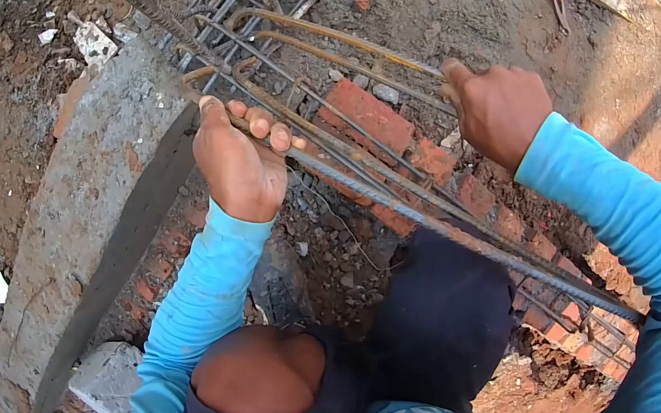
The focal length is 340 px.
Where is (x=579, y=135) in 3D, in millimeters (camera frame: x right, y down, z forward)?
(216, -44, 232)

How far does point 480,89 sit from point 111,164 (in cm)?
42.7

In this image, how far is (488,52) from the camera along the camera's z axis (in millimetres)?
580

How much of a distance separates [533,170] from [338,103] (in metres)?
0.370

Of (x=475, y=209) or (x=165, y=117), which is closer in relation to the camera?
(x=165, y=117)

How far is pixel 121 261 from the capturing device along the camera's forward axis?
488 millimetres

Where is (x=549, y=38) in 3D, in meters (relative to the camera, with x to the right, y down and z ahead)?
(0.506, -0.334, 0.581)

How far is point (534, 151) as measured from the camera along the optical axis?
0.238 meters

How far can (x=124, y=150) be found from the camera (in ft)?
1.215

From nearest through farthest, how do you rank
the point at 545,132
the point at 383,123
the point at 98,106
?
the point at 545,132 → the point at 98,106 → the point at 383,123

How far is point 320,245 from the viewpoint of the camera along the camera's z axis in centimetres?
64.8

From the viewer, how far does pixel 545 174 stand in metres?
0.235

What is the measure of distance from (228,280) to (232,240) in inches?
1.87

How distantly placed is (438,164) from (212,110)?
1.336 ft

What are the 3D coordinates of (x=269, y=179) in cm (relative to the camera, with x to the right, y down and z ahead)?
(-5.3, -2.3, 29.6)

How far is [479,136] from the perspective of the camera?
0.890 ft

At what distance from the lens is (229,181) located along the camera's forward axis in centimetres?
27.2

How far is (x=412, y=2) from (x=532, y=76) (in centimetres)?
38.8

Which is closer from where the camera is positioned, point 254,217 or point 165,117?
point 254,217

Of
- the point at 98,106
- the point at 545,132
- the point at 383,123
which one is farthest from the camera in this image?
the point at 383,123

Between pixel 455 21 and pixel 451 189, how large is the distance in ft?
1.057

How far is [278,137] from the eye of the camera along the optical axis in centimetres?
28.1
